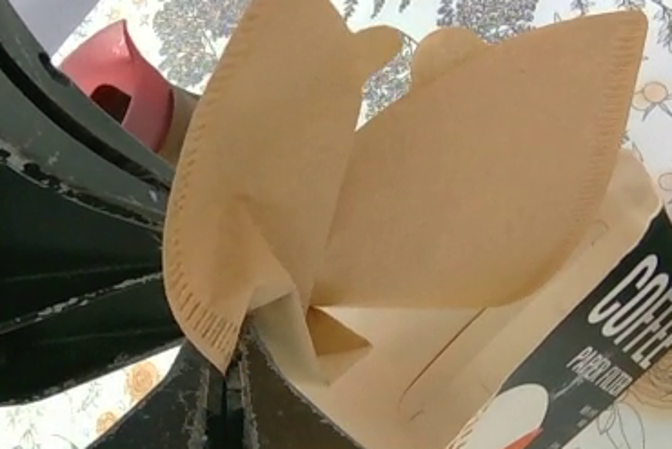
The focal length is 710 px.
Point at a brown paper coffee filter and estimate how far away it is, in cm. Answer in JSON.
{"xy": [478, 179], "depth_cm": 15.0}
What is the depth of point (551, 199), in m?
0.15
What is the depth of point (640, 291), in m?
0.22
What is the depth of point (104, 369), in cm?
16.7
